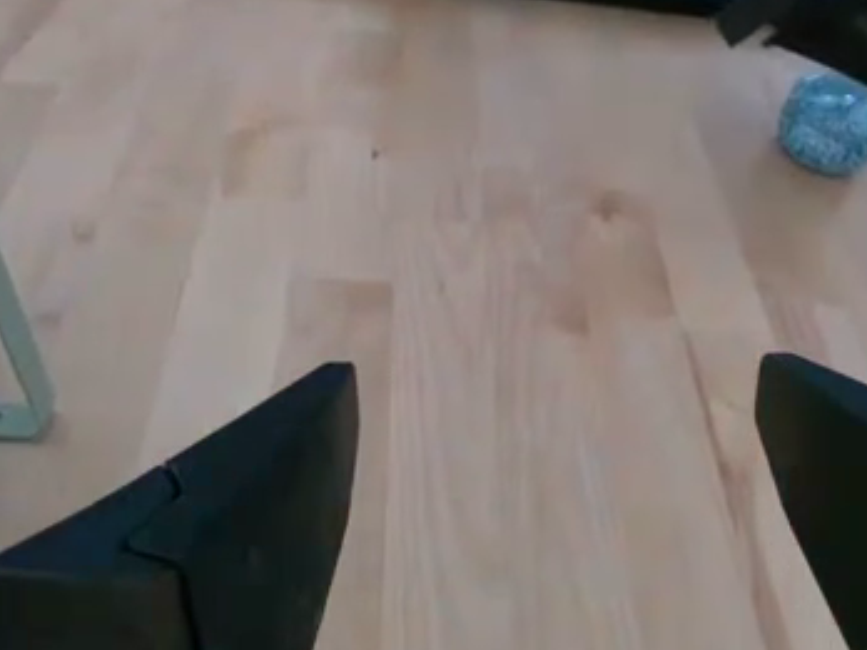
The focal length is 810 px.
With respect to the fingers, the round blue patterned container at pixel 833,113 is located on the right.
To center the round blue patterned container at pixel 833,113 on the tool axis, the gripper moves 7.9 in right and 1.3 in down.
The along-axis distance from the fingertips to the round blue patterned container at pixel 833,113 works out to 15.0 in.
